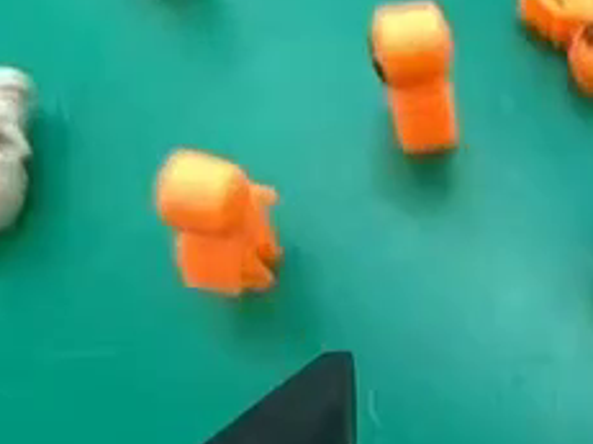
The surface at x=1, y=26 — depth?
A: 67 millimeters
B: 110 millimeters
C: 183 millimeters
C: 183 millimeters
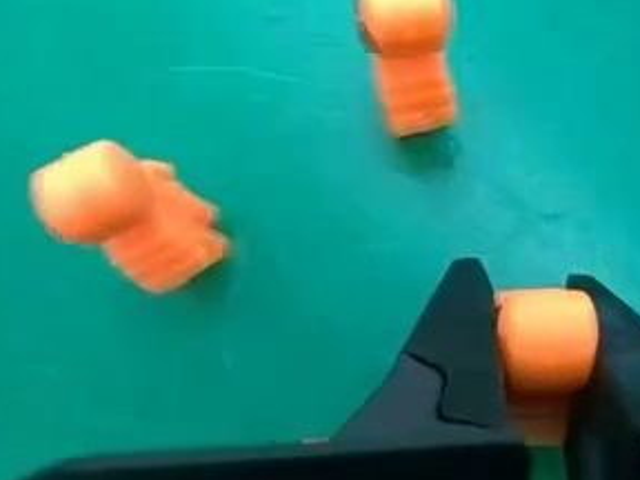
The surface at x=478, y=132 — depth?
A: 119 millimeters
B: 198 millimeters
A: 119 millimeters
